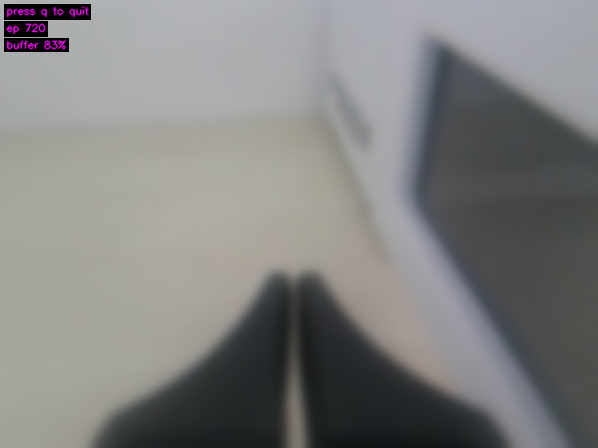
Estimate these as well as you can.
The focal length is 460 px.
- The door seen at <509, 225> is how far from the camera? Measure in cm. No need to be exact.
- 23cm
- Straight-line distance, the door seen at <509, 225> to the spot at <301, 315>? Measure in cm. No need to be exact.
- 17cm
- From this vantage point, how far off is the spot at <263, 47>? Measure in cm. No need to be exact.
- 61cm
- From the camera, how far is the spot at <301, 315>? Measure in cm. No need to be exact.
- 9cm
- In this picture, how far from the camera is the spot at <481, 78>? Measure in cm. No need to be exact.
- 24cm
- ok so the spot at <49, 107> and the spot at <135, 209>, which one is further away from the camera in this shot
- the spot at <49, 107>
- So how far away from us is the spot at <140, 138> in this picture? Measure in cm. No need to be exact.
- 62cm
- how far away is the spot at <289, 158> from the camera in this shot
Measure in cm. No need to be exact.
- 57cm
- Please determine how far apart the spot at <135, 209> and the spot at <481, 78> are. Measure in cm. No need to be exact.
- 37cm
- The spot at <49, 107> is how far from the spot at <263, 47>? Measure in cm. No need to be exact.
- 30cm
